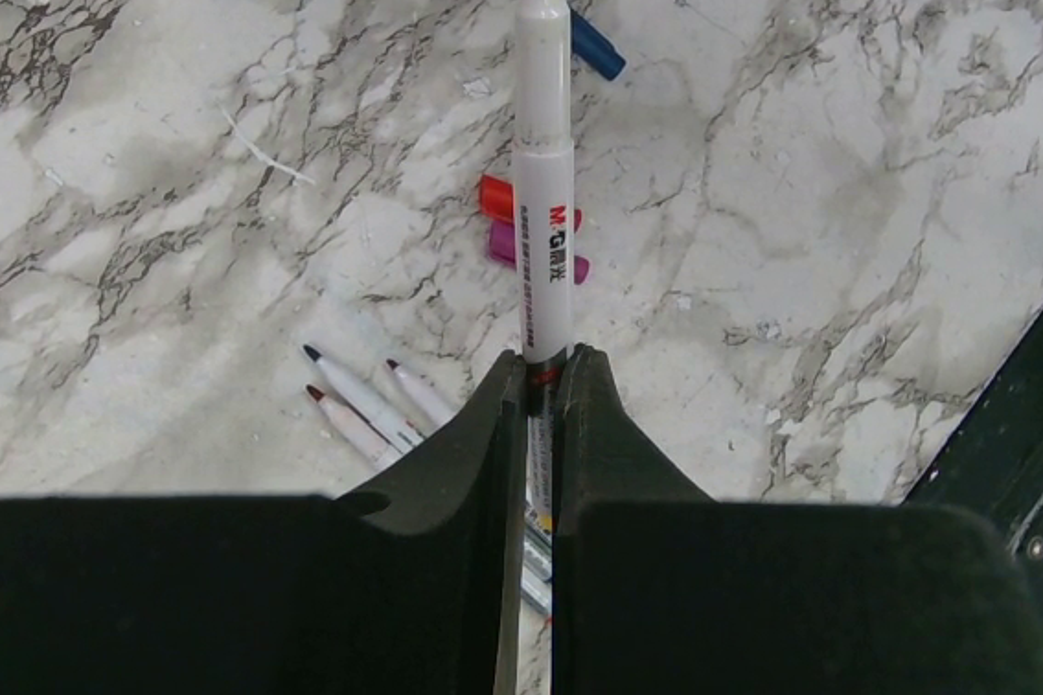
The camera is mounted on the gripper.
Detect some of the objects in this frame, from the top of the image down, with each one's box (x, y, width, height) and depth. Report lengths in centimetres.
blue pen cap: [570, 7, 55, 74]; 28.9 cm
red pen cap: [478, 175, 105, 55]; 27.3 cm
purple pen cap: [487, 221, 103, 64]; 27.5 cm

